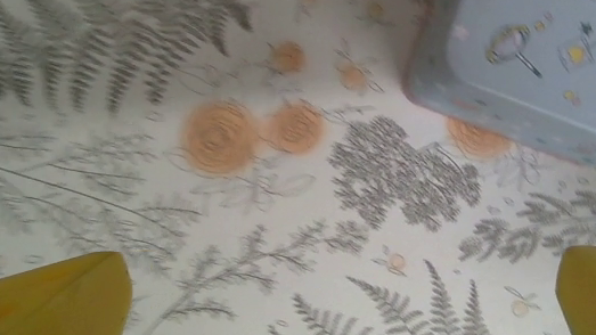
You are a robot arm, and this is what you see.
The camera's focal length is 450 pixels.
Gripper needs to face the pale-blue tin @ x=561, y=3. What's the shift across and up/down in centimeters? Roughly is fine.
right by 9 centimetres / up by 3 centimetres

Question for the scene: gripper goes 7 centimetres ahead in its facing direction — is the pale-blue tin @ x=561, y=3 still beyond it?
yes

